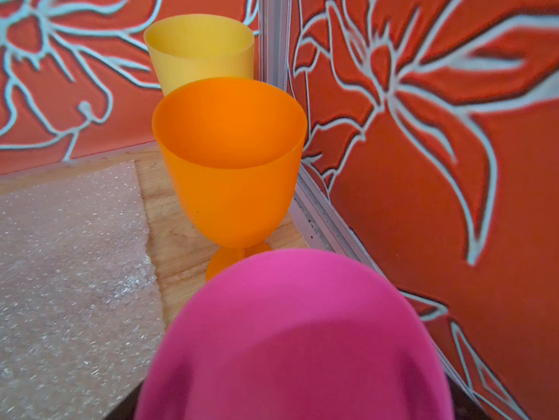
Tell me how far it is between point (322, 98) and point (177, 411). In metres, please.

0.336 m.

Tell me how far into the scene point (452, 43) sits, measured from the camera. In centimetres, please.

18.0 cm.

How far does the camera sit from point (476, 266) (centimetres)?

21.0 cm.

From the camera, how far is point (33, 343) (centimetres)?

22.8 cm.

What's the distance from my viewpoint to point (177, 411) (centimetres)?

8.6 cm.

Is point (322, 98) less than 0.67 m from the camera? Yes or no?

Yes.

